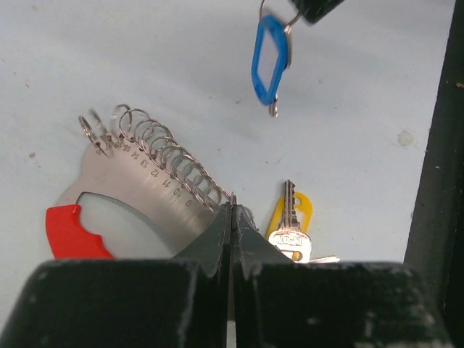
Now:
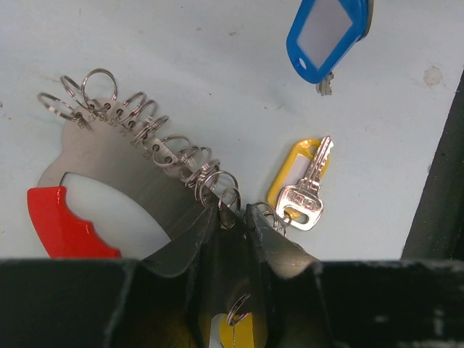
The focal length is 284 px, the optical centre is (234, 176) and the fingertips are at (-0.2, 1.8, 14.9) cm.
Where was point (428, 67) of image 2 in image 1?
[400, 131]
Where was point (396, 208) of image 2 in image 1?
[387, 251]
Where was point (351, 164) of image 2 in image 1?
[344, 211]
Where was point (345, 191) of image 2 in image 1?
[340, 234]
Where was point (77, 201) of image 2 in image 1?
[90, 218]
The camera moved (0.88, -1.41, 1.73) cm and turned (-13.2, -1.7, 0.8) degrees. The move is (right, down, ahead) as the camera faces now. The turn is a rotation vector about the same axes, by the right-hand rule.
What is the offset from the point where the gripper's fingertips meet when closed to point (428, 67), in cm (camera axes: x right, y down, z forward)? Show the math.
In image 1: (400, 131)
Lens distortion: small
Corrected for the turn = (400, 131) rotated by (13.2, 1.7, -0.8) degrees = (422, 56)
Parallax in y = 56 - 67 = -11 px
Pixels from centre = 56 - 176 = -120 px
Depth = (focal length × move down - pixels from centre × move ahead) / parallax = (284 × (-1.41) - (-120) × 1.73) / (-11) = (-400.44 - (-207.6)) / (-11) = -192.84 / (-11) = 17.5 cm
Right of the camera ≈ 12.1 cm
Down from the camera ≈ -6.8 cm
Offset = (right, down, depth) - fingertips = (12.1, -6.8, 17.5) - (-0.2, 1.8, 14.9) = (12.3, -8.6, 2.6) cm
If I closed now, would that point be between the fingertips? no
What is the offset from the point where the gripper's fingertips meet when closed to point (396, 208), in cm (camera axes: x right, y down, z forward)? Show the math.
In image 1: (387, 251)
Lens distortion: small
Corrected for the turn = (387, 251) rotated by (13.2, 1.7, -0.8) degrees = (393, 182)
Parallax in y = 182 - 208 = -26 px
Pixels from centre = 182 - 176 = 6 px
Depth = (focal length × move down - pixels from centre × move ahead) / parallax = (284 × (-1.41) - 6 × 1.73) / (-26) = (-400.44 - 10.38) / (-26) = -410.82 / (-26) = 15.8 cm
Right of the camera = (x - centre x) × depth / focal length = (396 - 234) × 15.8 / 284 = 9.0 cm
Down from the camera = (y - centre y) × depth / focal length = (208 - 176) × 15.8 / 284 = 1.8 cm
Offset = (right, down, depth) - fingertips = (9.0, 1.8, 15.8) - (-0.2, 1.8, 14.9) = (9.2, 0.0, 0.9) cm
If I closed now, would that point be between the fingertips? no
